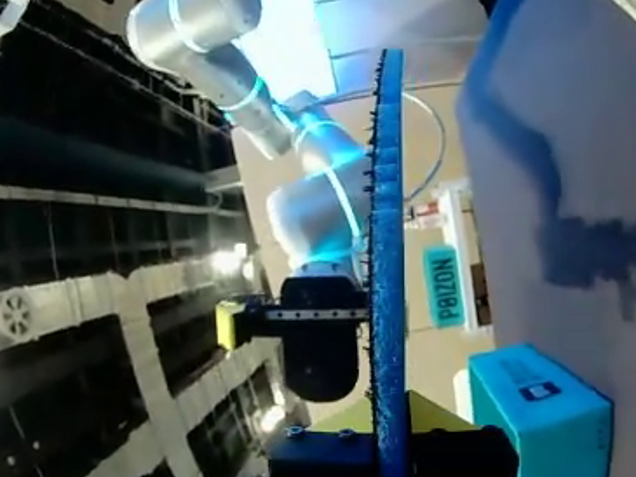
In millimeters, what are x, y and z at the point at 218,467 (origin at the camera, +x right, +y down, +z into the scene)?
(-1782, 3584, 4965)

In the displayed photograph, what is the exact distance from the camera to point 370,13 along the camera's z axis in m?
2.149

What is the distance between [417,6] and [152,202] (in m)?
4.251

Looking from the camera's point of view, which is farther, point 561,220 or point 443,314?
point 443,314

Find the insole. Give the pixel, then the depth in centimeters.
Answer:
(387, 277), 8.4 centimeters

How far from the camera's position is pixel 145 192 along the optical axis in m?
4.804

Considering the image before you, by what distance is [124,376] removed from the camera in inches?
154.98

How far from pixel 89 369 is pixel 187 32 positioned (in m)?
4.337

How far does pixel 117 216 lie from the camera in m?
4.304

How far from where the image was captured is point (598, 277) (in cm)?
35.5

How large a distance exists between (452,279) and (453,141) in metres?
0.872

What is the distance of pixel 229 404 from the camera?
5655 millimetres

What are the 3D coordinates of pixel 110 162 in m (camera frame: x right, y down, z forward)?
(-2.780, -0.988, 4.245)

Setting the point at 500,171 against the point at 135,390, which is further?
the point at 135,390

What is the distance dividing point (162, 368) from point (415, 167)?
4.287 metres

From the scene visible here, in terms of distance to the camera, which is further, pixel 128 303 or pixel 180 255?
pixel 180 255

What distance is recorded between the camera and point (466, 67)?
6.628ft

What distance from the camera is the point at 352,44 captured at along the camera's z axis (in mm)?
2190
